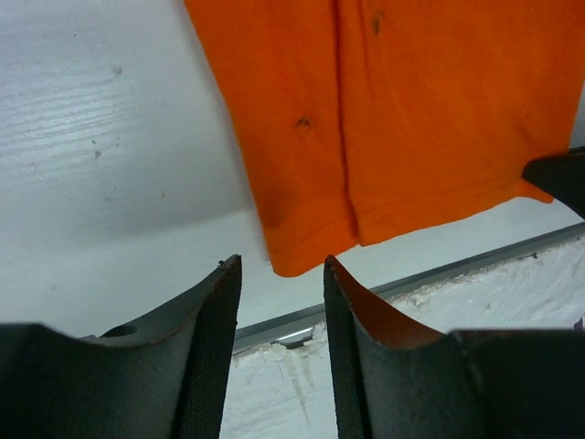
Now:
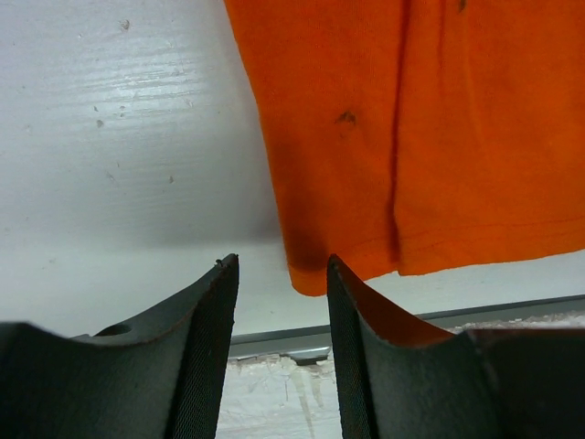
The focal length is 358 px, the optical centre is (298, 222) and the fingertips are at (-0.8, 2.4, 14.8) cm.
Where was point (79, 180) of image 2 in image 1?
[79, 207]
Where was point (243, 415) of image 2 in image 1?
[243, 410]
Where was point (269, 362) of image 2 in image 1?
[262, 351]
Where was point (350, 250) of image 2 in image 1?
[319, 232]
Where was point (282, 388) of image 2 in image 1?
[276, 373]
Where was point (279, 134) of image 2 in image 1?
[252, 143]
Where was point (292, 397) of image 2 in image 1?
[286, 381]
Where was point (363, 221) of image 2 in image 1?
[326, 206]
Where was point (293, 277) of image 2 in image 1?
[274, 262]
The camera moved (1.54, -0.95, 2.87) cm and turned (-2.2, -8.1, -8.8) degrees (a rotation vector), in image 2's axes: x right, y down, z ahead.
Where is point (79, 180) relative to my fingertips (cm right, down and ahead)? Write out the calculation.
Match in image 1: (79, 207)
Lens distortion: small
With the camera's turn undone = (79, 207) rotated by (2.2, 8.1, 8.8) degrees = (148, 167)
Disparity in x = 148 − 79 = 69 px
Pixels from centre = 148 − 298 = -150 px
Depth = (focal length × move right − pixels from centre × move ahead) ÷ disparity = (358 × 1.54 − (-150) × 2.87) ÷ 69 = (551.32 − (-430.5)) ÷ 69 = 981.82 ÷ 69 = 14.2 cm
Right of the camera = (x − centre x) × depth ÷ focal length = (79 − 298) × 14.2 ÷ 358 = -8.7 cm
Down from the camera = (y − centre y) × depth ÷ focal length = (180 − 222) × 14.2 ÷ 358 = -1.7 cm
Offset = (right, down, depth) − fingertips = (-8.7, -1.7, 14.2) − (-0.8, 2.4, 14.8) = (-7.9, -4.1, -0.6) cm
Would the fingertips close on that exact spot? no
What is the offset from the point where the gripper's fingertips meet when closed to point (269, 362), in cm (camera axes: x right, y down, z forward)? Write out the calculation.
Match in image 1: (262, 351)
Lens distortion: small
With the camera's turn undone = (262, 351) rotated by (2.2, 8.1, 8.8) degrees = (295, 332)
Disparity in y = 332 − 362 = -30 px
Pixels from centre = 332 − 222 = 110 px
Depth = (focal length × move down − pixels from centre × move ahead) ÷ disparity = (358 × (-0.95) − 110 × 2.87) ÷ (-30) = (-340.1 − 315.7) ÷ (-30) = -655.8 ÷ (-30) = 21.9 cm
Right of the camera = (x − centre x) × depth ÷ focal length = (269 − 298) × 21.9 ÷ 358 = -1.8 cm
Down from the camera = (y − centre y) × depth ÷ focal length = (362 − 222) × 21.9 ÷ 358 = 8.6 cm
Offset = (right, down, depth) − fingertips = (-1.8, 8.6, 21.9) − (-0.8, 2.4, 14.8) = (-1.0, 6.2, 7.1) cm
Would the fingertips close on that exact spot? no
